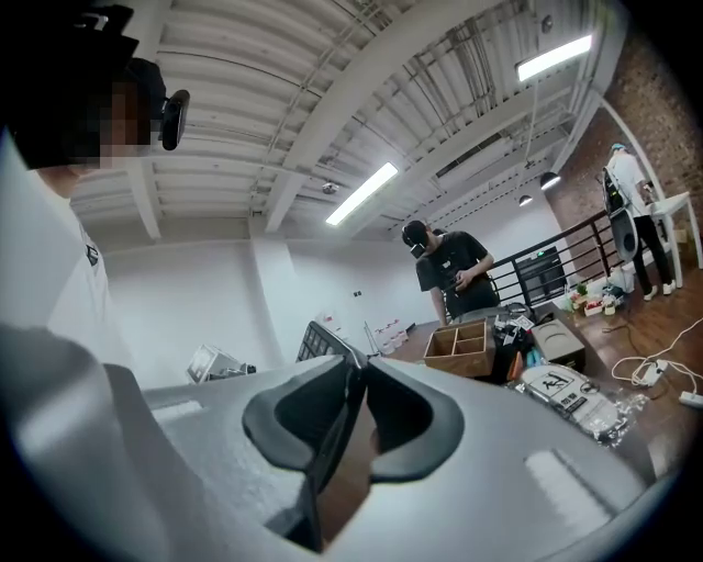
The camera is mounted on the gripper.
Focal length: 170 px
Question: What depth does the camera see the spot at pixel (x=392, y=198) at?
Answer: 281.5 cm

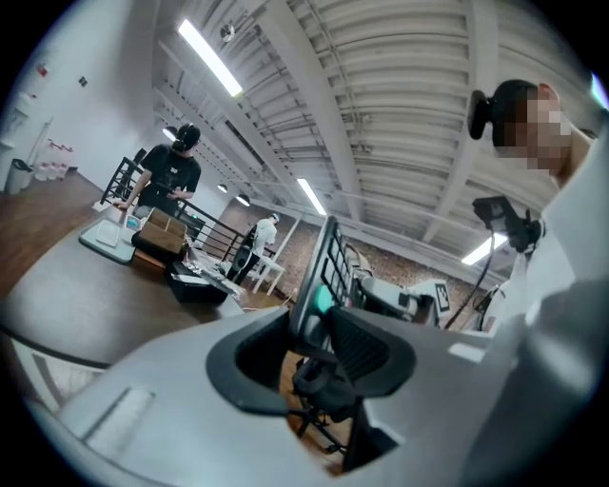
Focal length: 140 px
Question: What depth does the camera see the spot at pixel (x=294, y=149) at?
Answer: 269.0 cm

